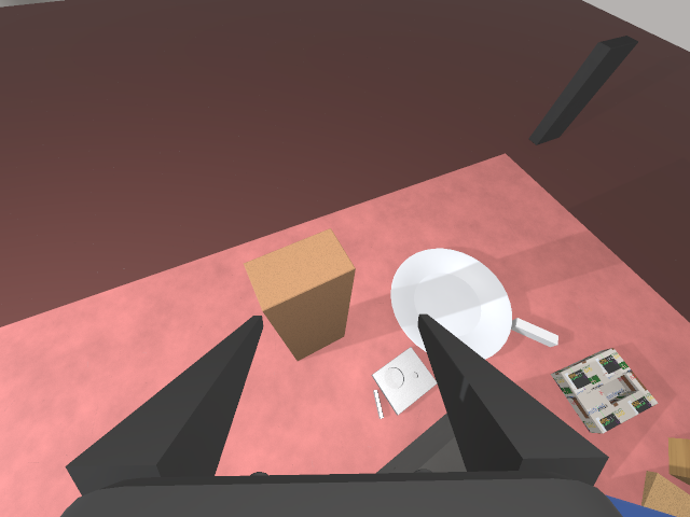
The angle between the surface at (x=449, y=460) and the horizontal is 0 degrees.
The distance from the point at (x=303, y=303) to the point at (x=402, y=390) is 10 inches.
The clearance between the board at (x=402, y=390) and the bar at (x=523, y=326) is 7 inches.
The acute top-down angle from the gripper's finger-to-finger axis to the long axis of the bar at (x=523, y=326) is 27 degrees.
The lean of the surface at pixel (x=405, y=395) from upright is 90 degrees.
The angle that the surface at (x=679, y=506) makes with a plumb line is 76 degrees.
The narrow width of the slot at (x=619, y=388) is 1 inch.
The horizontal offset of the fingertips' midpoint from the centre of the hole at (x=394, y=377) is 4 inches.
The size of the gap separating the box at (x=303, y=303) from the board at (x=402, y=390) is 3 inches.
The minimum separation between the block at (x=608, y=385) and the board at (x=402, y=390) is 7 inches.
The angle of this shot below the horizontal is 60 degrees.
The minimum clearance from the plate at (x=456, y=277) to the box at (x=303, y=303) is 4 inches.
